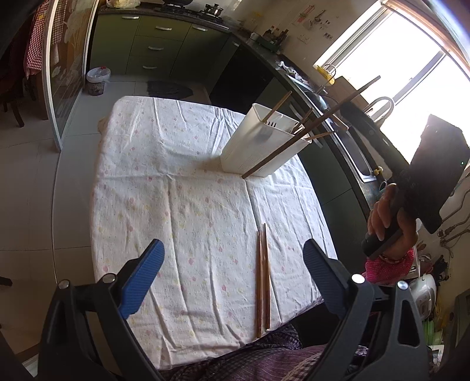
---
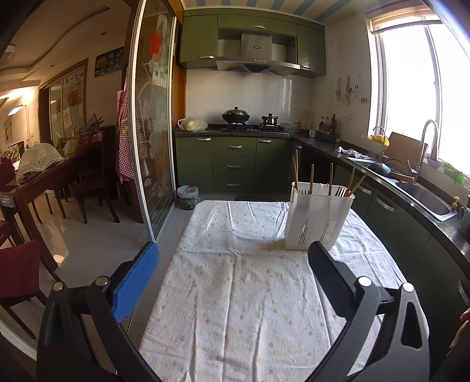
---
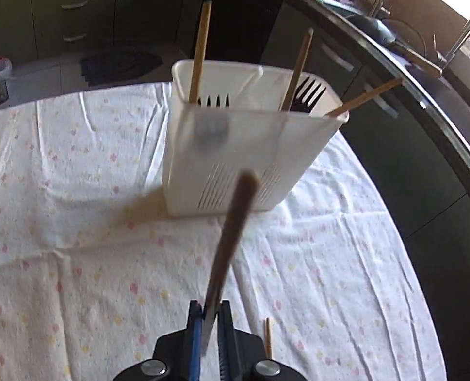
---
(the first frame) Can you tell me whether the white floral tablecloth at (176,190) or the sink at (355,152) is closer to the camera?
The white floral tablecloth
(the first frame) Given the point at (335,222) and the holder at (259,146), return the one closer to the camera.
The holder at (259,146)
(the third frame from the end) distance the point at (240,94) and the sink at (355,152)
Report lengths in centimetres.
94.1 centimeters
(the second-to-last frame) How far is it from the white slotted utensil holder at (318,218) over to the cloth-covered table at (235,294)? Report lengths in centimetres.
23.5 centimeters
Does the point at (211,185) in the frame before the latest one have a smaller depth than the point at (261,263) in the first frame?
No
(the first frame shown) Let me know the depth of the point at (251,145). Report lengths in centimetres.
32.7 centimeters
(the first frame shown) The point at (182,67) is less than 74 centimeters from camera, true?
No
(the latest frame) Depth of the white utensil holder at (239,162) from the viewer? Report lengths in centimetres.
25.5 centimeters
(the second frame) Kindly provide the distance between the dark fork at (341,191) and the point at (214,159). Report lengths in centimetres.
166.7 centimeters
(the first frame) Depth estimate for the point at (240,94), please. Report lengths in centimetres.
124.9 centimeters
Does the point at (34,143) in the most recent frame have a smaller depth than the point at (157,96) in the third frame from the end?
Yes
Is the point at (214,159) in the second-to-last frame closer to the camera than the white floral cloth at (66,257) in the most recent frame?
No
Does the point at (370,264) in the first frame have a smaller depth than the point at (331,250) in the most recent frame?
Yes
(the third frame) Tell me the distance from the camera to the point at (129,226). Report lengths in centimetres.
29.5 centimeters
